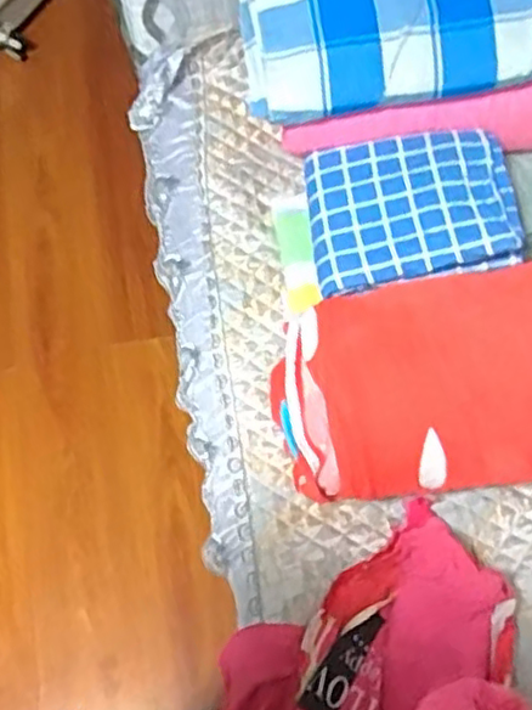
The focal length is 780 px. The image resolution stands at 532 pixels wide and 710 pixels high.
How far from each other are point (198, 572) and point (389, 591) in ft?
1.712

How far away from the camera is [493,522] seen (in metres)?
1.002

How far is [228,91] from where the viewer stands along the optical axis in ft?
4.481

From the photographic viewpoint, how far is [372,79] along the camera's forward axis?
1.061 metres

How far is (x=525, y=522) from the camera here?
3.272 feet

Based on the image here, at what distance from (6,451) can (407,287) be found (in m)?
0.910

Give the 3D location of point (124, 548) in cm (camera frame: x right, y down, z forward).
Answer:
(-25.7, 35.3, 138.5)

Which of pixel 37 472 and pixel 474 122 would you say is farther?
pixel 37 472

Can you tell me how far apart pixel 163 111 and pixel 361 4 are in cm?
40.9

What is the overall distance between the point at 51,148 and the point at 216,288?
2.956ft

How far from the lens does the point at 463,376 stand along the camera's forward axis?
2.989ft

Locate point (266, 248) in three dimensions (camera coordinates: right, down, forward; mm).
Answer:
(1, -164, 1233)

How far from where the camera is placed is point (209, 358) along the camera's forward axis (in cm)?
115.9

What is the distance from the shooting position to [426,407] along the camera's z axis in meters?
0.924

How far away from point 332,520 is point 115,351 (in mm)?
720

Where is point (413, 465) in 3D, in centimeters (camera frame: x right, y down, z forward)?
(18.0, 13.5, 93.6)

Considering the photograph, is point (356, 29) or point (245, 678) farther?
point (356, 29)

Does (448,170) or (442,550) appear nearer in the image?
(442,550)

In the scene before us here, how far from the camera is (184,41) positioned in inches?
52.03

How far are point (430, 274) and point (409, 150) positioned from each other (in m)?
0.206

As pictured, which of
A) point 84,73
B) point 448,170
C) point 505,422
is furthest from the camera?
point 84,73

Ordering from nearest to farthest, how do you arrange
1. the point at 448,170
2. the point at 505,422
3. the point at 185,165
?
the point at 505,422, the point at 448,170, the point at 185,165

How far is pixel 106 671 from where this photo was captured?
52.10 inches
